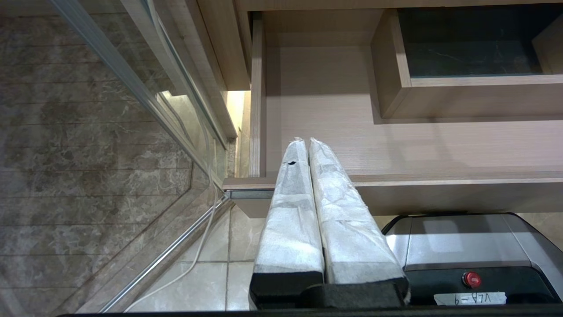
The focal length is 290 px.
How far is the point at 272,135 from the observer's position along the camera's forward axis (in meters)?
0.565

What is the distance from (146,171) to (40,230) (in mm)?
299

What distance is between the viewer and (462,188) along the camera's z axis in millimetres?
340

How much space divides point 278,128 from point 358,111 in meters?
0.171

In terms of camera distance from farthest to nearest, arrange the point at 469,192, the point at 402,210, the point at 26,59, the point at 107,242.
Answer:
the point at 26,59
the point at 107,242
the point at 402,210
the point at 469,192

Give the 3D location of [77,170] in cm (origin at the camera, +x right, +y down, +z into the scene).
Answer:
(-56.6, 1.4, 78.9)

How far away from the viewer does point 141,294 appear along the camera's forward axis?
2.244 ft

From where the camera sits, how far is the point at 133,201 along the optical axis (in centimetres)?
75.0

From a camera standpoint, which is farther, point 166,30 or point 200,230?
point 200,230

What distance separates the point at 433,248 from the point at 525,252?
0.524ft

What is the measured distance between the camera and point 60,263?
0.705 meters

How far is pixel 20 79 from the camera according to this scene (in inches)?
35.81

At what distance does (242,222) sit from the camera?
2.448 ft

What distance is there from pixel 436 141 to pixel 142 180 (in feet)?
2.400

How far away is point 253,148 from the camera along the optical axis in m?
0.429

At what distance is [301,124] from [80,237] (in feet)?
2.087

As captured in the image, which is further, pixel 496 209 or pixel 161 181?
pixel 161 181

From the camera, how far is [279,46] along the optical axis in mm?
632

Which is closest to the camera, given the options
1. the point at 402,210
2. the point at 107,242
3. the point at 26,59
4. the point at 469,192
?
the point at 469,192

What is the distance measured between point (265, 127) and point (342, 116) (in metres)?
0.163

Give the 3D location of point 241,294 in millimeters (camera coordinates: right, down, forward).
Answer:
(-89, 315, 682)

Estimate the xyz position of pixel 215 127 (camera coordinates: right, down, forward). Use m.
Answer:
(-0.149, -0.088, 0.668)

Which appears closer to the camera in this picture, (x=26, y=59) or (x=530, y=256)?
(x=530, y=256)
